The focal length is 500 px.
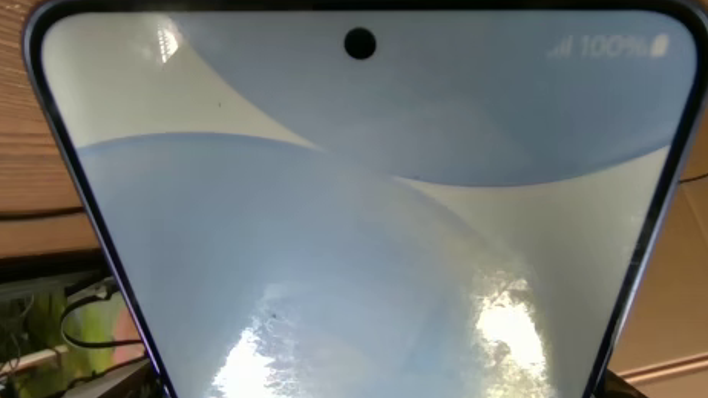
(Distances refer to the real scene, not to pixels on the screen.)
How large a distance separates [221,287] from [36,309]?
1.680m

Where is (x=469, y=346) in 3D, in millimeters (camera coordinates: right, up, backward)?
(19, -25, -81)

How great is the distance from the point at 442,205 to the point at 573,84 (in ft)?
0.074

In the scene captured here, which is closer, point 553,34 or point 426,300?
point 553,34

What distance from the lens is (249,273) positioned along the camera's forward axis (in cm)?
7.7

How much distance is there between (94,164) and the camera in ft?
0.224

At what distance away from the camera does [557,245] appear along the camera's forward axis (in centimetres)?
7.0

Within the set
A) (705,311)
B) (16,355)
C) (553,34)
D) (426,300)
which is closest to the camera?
(553,34)

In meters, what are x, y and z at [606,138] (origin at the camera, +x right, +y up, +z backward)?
(0.032, 0.008, -0.060)

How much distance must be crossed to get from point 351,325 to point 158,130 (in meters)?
0.041

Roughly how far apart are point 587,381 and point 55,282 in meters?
0.465

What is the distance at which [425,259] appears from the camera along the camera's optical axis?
73 millimetres

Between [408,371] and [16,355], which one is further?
[16,355]

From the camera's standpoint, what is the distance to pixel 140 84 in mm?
62

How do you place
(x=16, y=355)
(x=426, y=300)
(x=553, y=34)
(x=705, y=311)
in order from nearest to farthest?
1. (x=553, y=34)
2. (x=426, y=300)
3. (x=705, y=311)
4. (x=16, y=355)

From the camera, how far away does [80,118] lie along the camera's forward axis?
0.065m

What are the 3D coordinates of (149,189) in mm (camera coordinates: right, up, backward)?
(-28, 1, -70)

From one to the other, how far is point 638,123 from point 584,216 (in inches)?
0.57

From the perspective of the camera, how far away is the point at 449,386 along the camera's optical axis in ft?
0.285

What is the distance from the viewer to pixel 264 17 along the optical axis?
0.186ft

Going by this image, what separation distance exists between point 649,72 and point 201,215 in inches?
2.37

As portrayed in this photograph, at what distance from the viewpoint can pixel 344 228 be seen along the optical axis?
72 mm
